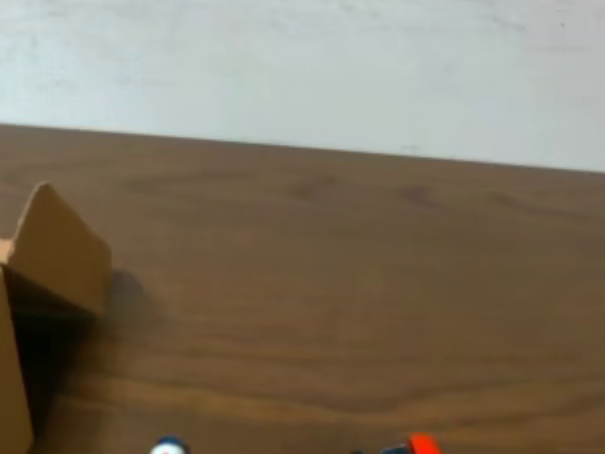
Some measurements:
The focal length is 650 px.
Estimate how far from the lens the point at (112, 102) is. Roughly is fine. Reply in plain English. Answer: Looking through the camera, the point at (112, 102) is about 22 in away.
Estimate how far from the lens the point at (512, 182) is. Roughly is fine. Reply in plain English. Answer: Looking through the camera, the point at (512, 182) is about 23 in away.
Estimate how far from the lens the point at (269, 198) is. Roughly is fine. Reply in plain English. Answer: Looking through the camera, the point at (269, 198) is about 20 in away.
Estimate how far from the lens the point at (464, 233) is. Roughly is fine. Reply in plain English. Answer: Looking through the camera, the point at (464, 233) is about 20 in away.
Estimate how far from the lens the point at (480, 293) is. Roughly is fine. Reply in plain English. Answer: Looking through the camera, the point at (480, 293) is about 17 in away.
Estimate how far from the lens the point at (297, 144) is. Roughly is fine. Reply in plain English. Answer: Looking through the camera, the point at (297, 144) is about 24 in away.
